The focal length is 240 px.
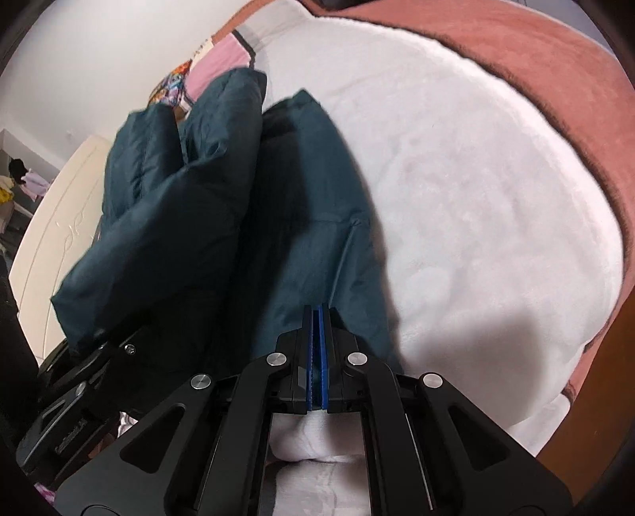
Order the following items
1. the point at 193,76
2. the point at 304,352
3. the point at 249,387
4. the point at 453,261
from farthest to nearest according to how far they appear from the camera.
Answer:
the point at 193,76 > the point at 453,261 > the point at 304,352 > the point at 249,387

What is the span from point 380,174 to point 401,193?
25mm

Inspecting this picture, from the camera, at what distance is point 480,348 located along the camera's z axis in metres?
0.10

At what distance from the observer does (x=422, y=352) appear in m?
0.11

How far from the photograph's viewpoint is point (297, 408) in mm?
68

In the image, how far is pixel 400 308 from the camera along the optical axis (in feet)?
0.41

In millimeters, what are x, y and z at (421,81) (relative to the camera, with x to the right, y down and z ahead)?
(100, -165, 165)

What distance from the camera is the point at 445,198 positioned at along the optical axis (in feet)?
0.43

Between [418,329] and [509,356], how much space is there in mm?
56

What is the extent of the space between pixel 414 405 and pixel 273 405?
0.05 m

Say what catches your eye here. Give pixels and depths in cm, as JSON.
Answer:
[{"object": "white blanket", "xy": [476, 199], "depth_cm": 12.0}]

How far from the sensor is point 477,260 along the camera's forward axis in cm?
11.1

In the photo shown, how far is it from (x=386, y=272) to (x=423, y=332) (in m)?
0.04

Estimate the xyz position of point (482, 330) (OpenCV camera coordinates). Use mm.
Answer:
(86, 37, 98)

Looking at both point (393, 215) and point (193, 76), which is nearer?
point (393, 215)

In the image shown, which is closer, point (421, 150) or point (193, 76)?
point (421, 150)

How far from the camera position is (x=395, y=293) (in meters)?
0.13

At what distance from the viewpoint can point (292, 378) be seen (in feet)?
0.24
